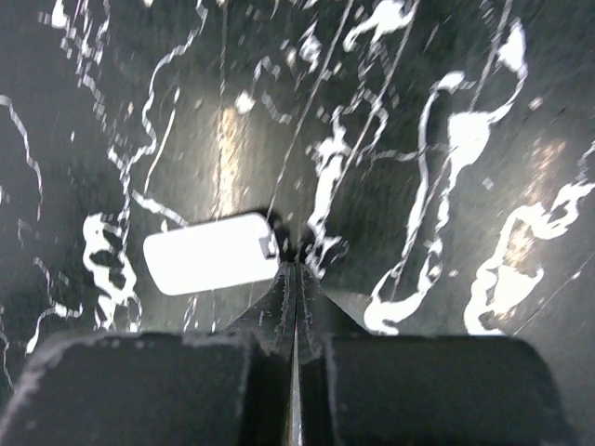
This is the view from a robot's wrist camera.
the spot at pixel column 99, row 113 camera distance	144mm
estimated depth of the spot at pixel column 580, row 36	111mm
proximity winner the spot at pixel column 242, row 137 vs the spot at pixel column 214, row 280	The spot at pixel column 242, row 137
depth reading for the spot at pixel column 545, row 400	31mm
the spot at pixel column 396, row 268 vs the spot at pixel column 382, row 15 closest	The spot at pixel column 382, row 15
